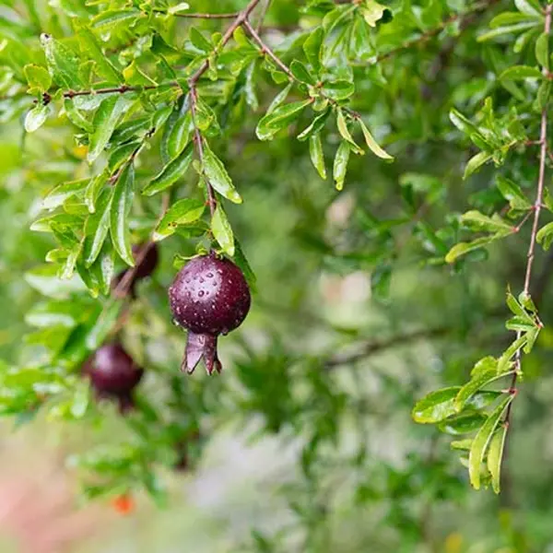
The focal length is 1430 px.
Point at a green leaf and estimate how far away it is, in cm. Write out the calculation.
Location: (123, 214)
Edge pixels: (123, 260), (125, 165)
Size in pixels = √((125 − 123)² + (260 − 165)²) = 95 px
Real size ≈ 4.9 cm
Distance from the camera = focal length × real size ÷ size in pixels = 1430 × 4.9 ÷ 95 = 73.8 cm
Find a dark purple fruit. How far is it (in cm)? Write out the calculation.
Location: (208, 306)
Edge pixels: (193, 371), (215, 254)
Size in pixels = √((215 − 193)² + (371 − 254)²) = 119 px
Real size ≈ 5.9 cm
Distance from the camera = focal length × real size ÷ size in pixels = 1430 × 5.9 ÷ 119 = 70.9 cm
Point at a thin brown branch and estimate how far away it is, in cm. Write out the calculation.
Location: (537, 210)
Edge pixels: (508, 424), (552, 7)
Size in pixels = √((552 − 508)² + (424 − 7)²) = 419 px
Real size ≈ 21.8 cm
Distance from the camera = focal length × real size ÷ size in pixels = 1430 × 21.8 ÷ 419 = 74.4 cm
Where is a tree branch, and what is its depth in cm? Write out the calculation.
Location: (385, 346)
Edge pixels: (324, 364), (450, 327)
Size in pixels = √((450 − 324)² + (364 − 327)²) = 131 px
Real size ≈ 11.0 cm
Distance from the camera = focal length × real size ÷ size in pixels = 1430 × 11.0 ÷ 131 = 120.1 cm
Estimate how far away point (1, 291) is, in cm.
130.8
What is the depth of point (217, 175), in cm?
71.4
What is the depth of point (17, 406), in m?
0.957
